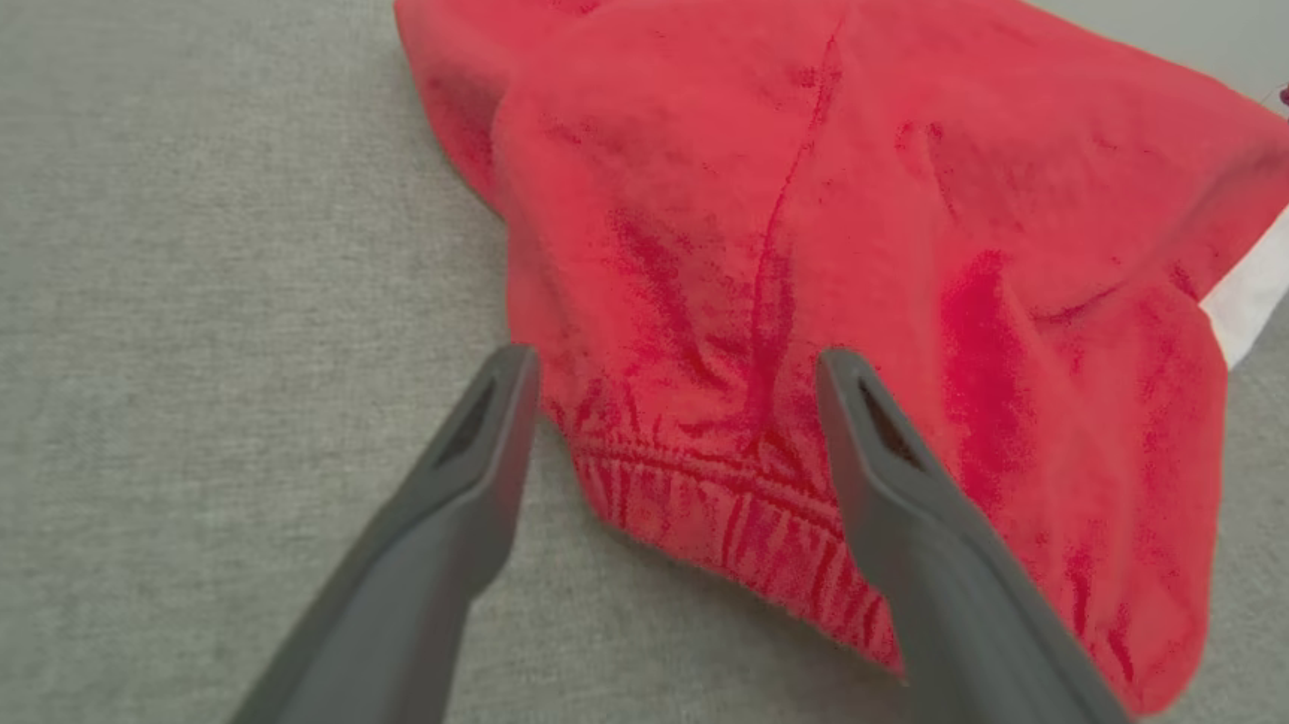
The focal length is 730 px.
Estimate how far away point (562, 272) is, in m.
0.149
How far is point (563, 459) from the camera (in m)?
0.150
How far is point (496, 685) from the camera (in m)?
0.122
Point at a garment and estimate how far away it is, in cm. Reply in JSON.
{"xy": [798, 166], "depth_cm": 15.4}
